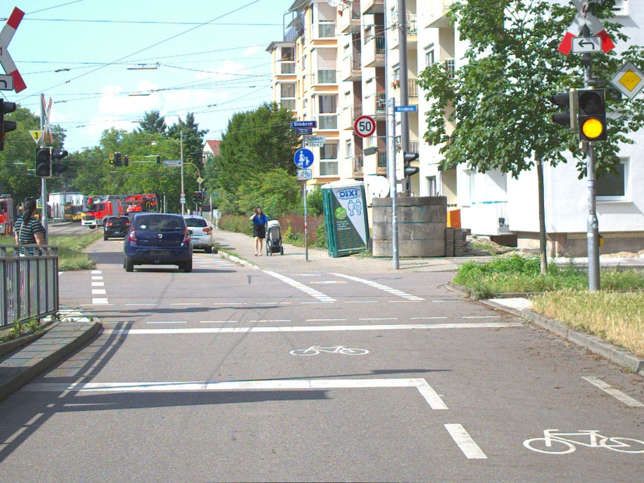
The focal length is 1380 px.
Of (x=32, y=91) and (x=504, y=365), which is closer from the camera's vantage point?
(x=504, y=365)

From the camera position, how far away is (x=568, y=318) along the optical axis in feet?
53.7

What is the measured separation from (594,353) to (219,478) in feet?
23.2

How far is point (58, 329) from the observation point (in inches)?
616

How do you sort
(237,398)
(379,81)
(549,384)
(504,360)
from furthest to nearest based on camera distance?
(379,81) → (504,360) → (549,384) → (237,398)

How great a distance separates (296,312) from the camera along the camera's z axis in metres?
19.7

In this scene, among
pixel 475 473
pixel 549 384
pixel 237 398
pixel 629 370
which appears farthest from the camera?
pixel 629 370

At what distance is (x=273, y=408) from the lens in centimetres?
1040

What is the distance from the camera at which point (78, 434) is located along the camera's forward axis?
9177 mm

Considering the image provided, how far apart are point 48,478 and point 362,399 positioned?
367 cm

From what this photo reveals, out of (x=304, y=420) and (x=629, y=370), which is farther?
(x=629, y=370)

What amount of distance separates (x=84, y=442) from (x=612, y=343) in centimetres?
673

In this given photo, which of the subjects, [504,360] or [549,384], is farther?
[504,360]

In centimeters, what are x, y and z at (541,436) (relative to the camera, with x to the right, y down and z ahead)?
(145, 128, 911)

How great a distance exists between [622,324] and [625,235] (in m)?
27.8

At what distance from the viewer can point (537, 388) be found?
1137cm

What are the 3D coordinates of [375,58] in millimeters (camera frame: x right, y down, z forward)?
(2933, -9932, 75502)

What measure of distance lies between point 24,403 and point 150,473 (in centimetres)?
315

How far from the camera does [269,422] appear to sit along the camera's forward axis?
9834 millimetres

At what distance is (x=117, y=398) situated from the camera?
10949 mm

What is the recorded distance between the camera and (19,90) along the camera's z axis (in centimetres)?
1969

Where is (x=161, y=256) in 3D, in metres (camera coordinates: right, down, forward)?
(-4.01, 0.39, 34.31)

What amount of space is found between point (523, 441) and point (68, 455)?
9.57 feet
